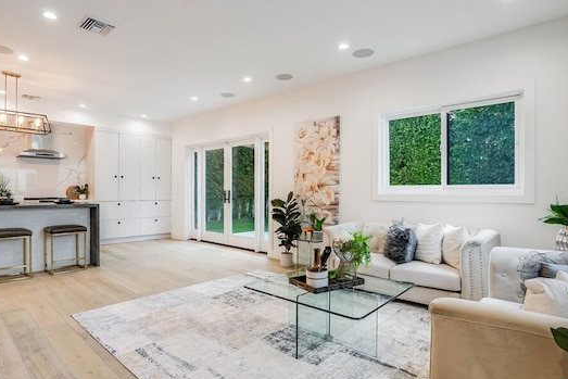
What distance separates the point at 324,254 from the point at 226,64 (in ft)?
9.71

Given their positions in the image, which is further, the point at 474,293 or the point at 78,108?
the point at 78,108

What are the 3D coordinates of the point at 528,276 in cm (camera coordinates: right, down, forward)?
(162, 58, 225)

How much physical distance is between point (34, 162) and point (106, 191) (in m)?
1.51

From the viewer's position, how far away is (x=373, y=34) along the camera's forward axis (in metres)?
3.50

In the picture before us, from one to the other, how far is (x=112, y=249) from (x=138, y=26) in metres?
4.66

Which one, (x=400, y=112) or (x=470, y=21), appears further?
(x=400, y=112)

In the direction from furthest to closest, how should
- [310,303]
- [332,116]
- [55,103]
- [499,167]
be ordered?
[55,103] → [332,116] → [499,167] → [310,303]

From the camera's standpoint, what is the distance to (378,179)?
4406 mm

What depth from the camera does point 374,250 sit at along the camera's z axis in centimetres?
397

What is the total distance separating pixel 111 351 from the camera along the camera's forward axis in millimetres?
2343

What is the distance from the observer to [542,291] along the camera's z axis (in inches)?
57.4

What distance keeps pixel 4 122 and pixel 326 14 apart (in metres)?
5.14

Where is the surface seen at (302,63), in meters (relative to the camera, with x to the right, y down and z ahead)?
(0.23, -1.67, 4.28)

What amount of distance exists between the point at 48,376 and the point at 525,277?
3227 mm

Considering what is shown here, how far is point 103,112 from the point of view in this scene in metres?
6.75

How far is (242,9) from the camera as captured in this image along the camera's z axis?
297cm

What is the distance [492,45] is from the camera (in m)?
3.63

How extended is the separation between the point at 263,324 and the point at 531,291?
6.66 feet

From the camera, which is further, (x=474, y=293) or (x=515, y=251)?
(x=474, y=293)

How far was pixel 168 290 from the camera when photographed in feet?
12.4

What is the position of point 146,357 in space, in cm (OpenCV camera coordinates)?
(-100, 122, 227)

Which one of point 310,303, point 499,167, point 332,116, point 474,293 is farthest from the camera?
point 332,116
